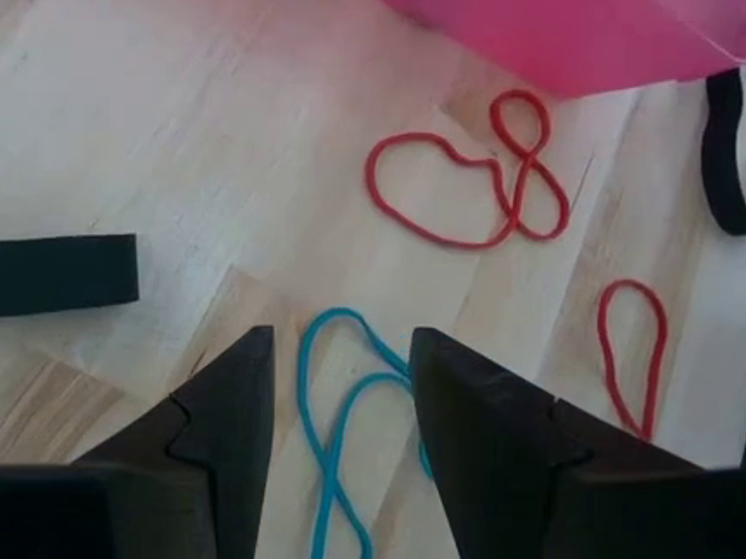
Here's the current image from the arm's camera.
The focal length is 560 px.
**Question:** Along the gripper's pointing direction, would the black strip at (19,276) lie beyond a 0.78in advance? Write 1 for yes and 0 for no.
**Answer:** 1

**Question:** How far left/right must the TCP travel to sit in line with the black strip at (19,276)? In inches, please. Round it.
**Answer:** 3 left

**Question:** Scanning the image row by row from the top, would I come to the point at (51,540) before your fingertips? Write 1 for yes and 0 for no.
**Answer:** 0

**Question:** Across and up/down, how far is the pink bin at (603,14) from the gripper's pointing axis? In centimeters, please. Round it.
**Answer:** 9 right / 7 up

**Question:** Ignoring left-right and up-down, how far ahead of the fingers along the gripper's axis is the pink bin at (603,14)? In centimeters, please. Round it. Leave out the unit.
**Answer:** 10

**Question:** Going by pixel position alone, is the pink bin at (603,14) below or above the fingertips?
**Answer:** above

